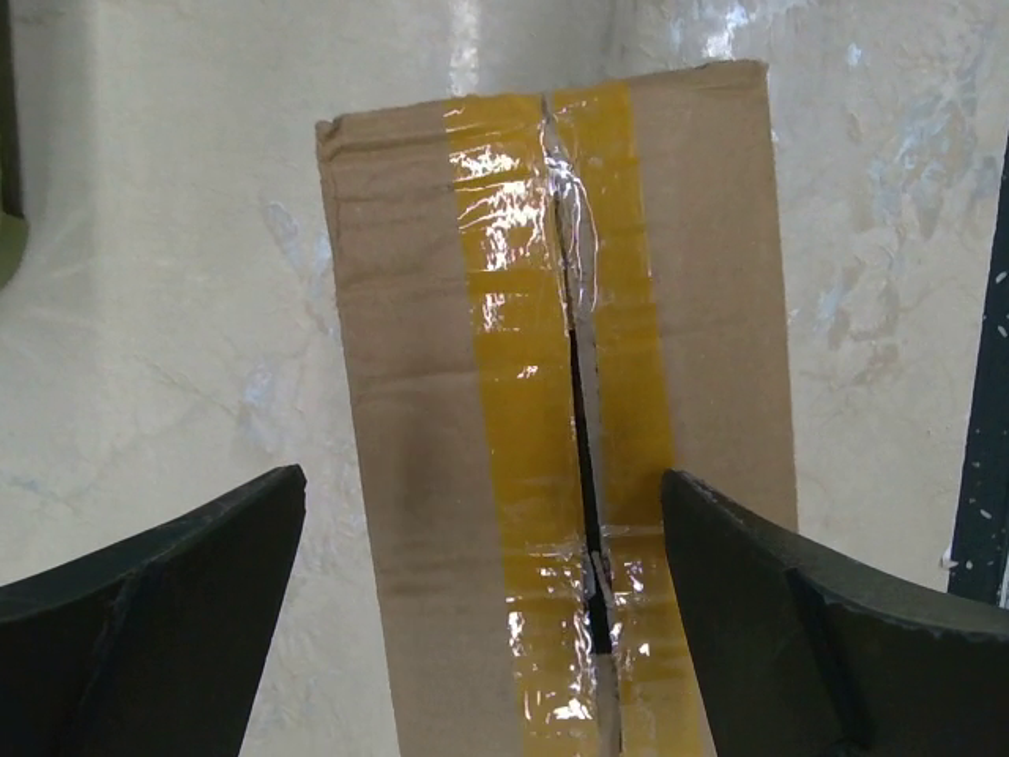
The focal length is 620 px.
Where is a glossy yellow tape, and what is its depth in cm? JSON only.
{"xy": [659, 708], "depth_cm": 16.0}
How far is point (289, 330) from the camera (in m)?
0.295
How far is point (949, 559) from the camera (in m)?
0.302
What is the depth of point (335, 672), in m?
0.322
